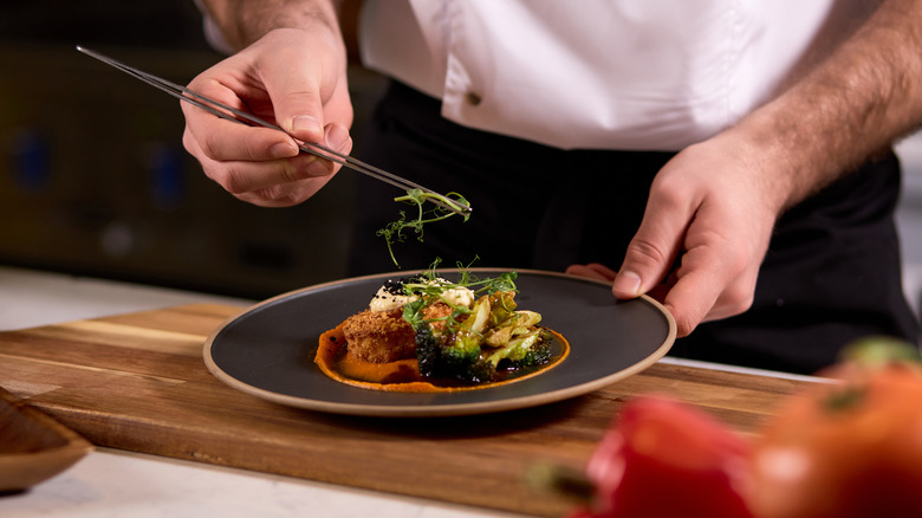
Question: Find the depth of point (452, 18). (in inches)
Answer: It's about 35.3 in away.

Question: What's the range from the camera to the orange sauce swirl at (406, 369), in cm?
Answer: 72.0 cm or so.

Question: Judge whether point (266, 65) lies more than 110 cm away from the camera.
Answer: No

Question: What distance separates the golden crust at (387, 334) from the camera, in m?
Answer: 0.737 m from the camera.

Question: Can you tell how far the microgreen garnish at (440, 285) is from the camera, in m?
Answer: Around 0.763 m.

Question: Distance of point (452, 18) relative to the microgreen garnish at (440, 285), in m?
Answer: That's roughly 0.229 m.

